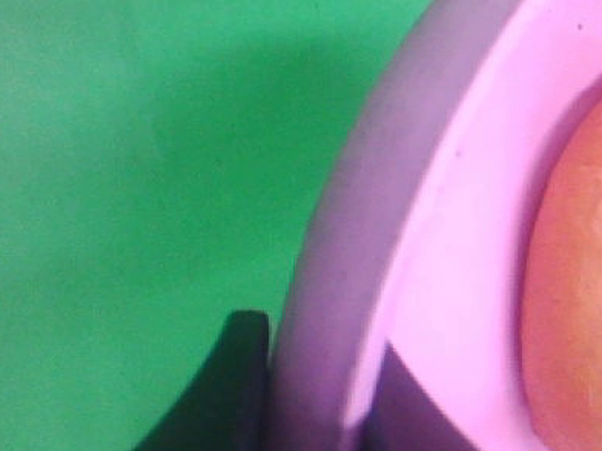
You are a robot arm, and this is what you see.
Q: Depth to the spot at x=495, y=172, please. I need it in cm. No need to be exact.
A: Its depth is about 15 cm.
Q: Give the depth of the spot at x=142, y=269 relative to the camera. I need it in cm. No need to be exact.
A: Its depth is about 27 cm.
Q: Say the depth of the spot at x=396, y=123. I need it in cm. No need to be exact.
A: Roughly 9 cm from the viewpoint.
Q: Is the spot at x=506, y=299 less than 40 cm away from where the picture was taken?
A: Yes.
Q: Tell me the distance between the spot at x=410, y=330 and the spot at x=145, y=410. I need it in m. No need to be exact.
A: The distance is about 0.17 m.
